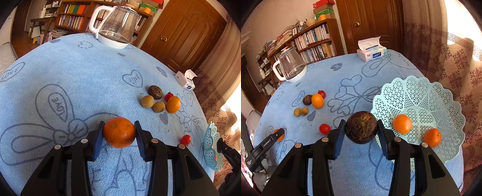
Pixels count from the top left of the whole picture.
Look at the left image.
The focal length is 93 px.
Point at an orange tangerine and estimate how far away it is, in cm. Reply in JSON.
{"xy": [119, 132], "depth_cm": 9.2}
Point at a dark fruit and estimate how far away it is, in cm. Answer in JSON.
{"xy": [155, 92], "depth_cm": 21.4}
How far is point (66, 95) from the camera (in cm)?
12.8
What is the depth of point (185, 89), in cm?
41.3
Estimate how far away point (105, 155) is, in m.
0.099
